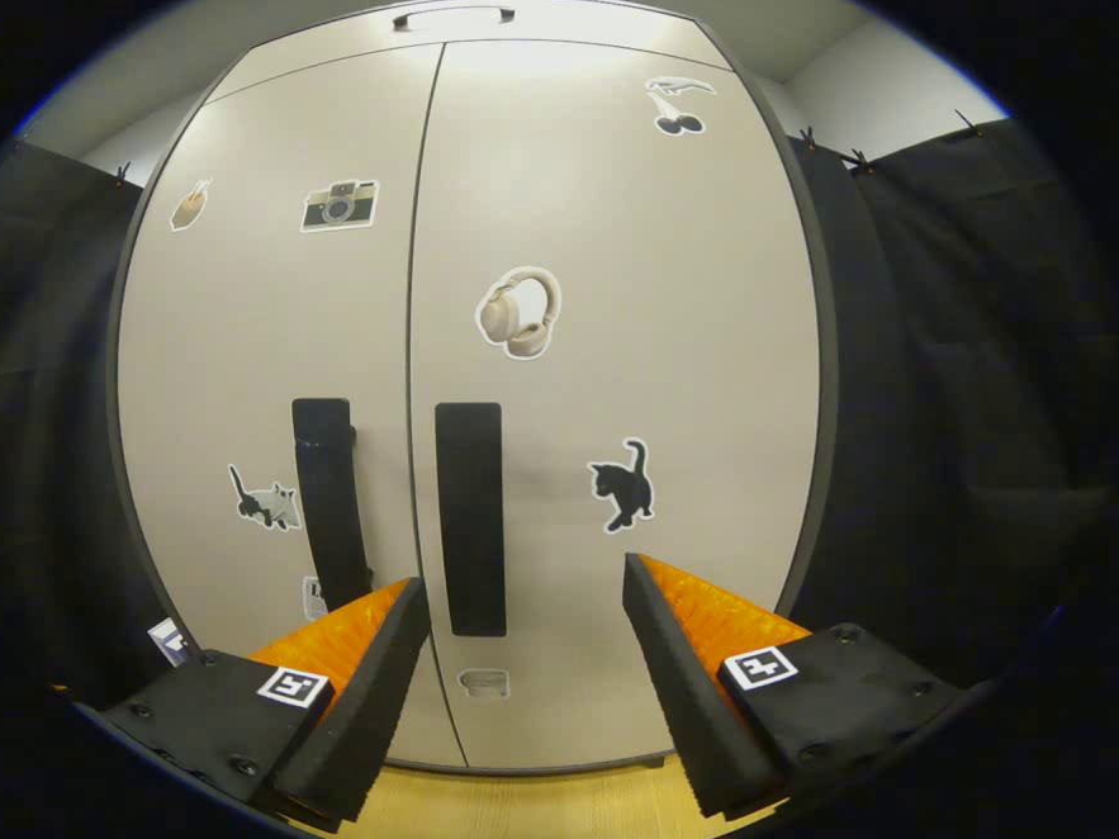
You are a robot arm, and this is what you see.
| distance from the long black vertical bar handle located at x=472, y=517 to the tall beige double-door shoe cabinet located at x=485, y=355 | 4in |
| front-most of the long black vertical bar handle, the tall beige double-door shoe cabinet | the long black vertical bar handle |
